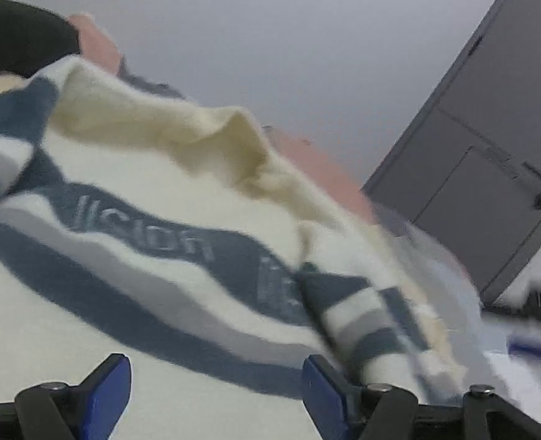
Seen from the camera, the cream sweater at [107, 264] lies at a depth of 27 centimeters.
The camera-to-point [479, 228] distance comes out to 161 centimeters.
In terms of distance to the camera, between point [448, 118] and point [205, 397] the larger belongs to point [448, 118].
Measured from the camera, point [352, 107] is 202 centimeters away.
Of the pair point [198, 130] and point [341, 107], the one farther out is point [341, 107].
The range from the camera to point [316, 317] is 42 centimeters.
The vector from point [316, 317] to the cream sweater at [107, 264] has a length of 22 centimeters.
